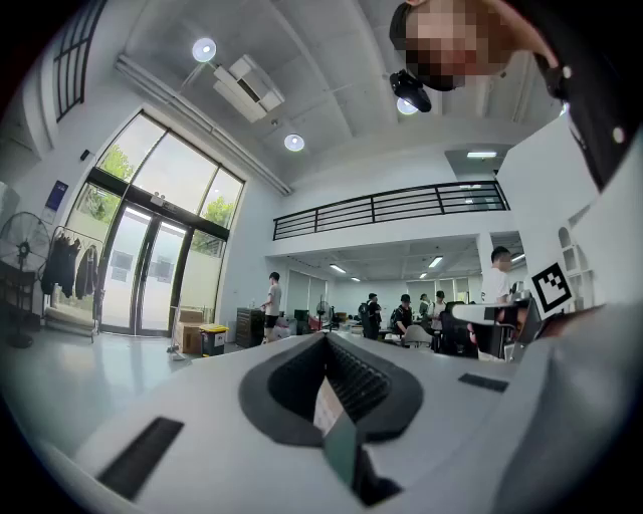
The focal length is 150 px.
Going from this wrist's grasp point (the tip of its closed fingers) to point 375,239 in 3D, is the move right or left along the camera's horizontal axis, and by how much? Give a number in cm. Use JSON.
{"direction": "right", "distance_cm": 108.3}

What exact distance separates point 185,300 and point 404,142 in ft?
21.98

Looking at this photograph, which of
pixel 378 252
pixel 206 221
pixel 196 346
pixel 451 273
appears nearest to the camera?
pixel 196 346

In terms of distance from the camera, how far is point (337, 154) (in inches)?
166.30

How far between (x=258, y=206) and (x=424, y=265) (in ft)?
19.23

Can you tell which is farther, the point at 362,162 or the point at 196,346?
the point at 362,162

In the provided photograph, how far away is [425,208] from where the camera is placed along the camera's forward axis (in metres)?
2.79

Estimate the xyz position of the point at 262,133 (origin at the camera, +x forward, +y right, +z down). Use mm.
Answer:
(3594, -1768, -3749)

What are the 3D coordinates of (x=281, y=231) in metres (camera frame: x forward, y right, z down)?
(4.580, -1.248, -0.836)

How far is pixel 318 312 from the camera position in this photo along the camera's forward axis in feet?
16.52

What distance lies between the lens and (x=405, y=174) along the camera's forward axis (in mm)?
3193

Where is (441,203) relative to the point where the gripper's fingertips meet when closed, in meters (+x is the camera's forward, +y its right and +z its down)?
(2.517, 2.527, -1.223)

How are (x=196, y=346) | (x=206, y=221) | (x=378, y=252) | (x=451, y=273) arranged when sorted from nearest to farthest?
1. (x=196, y=346)
2. (x=206, y=221)
3. (x=378, y=252)
4. (x=451, y=273)

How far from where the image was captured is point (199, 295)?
283.4 centimetres

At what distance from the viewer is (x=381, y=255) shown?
4.10 metres

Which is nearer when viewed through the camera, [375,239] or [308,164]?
[375,239]

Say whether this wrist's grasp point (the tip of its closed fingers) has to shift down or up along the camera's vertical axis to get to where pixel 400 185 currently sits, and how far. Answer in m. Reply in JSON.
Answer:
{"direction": "up", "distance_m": 1.811}

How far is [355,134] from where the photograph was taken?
12.903ft

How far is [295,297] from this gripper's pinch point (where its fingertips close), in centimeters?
583.4

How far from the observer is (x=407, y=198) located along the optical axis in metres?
3.03

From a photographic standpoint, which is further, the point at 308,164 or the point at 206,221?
the point at 308,164

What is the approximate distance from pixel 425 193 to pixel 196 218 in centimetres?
521.7

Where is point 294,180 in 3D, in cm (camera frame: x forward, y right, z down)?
(475.6, -91.7, -264.8)

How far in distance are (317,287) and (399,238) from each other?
5088 mm

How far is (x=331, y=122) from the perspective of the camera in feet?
11.54

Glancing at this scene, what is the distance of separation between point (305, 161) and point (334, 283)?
19.352ft

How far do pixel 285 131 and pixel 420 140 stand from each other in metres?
3.83
